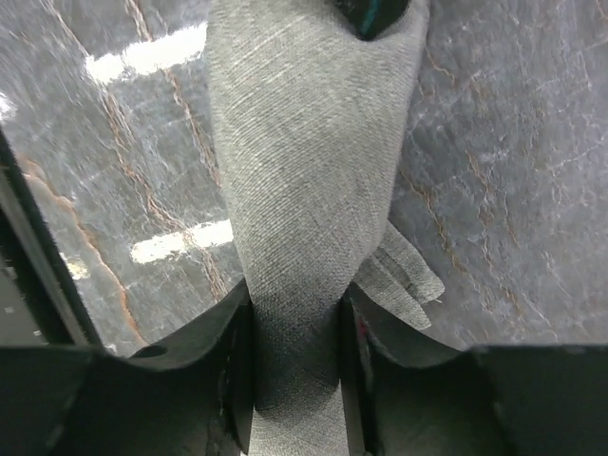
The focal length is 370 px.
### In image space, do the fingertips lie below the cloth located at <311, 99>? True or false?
true

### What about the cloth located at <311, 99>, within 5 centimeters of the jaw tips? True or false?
false

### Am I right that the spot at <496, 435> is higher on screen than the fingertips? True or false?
false

